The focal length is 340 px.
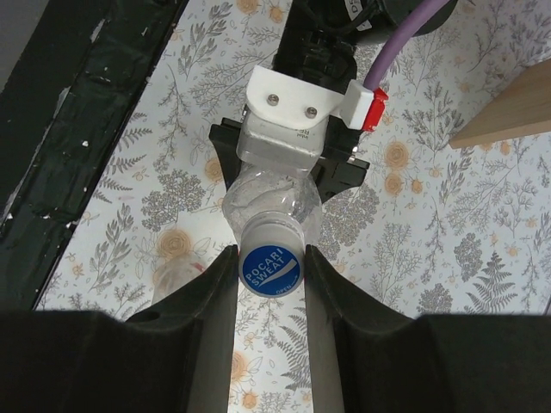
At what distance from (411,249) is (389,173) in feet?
0.380

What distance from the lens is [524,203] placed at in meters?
0.542

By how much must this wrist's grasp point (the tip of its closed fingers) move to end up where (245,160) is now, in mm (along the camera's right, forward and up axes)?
(-14, 29, 45)

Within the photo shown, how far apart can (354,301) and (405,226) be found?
437mm

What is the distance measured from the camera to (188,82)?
40.9 cm

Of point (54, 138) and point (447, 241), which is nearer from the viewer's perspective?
point (54, 138)

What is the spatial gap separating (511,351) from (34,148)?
17.89 inches

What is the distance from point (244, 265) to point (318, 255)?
0.029m

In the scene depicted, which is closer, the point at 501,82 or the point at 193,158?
the point at 193,158

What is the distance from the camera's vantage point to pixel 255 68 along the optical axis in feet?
0.562

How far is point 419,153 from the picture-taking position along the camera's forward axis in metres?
0.491

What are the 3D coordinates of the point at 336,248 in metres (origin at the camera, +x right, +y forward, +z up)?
(0.083, 0.464, -0.052)

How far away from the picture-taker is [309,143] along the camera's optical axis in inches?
6.52

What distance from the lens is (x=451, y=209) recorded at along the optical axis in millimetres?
508

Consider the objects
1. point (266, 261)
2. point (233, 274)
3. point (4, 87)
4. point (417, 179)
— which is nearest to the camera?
point (233, 274)

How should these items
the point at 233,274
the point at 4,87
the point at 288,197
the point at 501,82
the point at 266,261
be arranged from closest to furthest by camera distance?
the point at 233,274
the point at 266,261
the point at 288,197
the point at 4,87
the point at 501,82

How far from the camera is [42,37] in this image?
0.370m

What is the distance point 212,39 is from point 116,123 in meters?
0.155

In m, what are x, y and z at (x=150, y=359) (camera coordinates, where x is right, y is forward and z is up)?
(-0.015, 0.041, -0.018)

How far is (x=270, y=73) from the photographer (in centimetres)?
17.1

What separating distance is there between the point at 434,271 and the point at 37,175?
0.537 m

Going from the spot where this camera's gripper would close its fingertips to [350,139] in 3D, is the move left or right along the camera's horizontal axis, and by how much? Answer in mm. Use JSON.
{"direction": "right", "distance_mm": 39}

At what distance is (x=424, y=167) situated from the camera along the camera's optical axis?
49.3cm

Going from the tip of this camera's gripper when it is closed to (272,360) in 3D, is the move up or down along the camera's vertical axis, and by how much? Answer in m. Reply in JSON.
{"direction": "down", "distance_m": 0.181}

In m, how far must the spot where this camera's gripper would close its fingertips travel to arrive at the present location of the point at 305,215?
0.042

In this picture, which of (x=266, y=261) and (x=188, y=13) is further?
(x=188, y=13)

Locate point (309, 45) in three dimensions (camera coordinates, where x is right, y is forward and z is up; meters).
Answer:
(0.023, 0.228, 0.112)
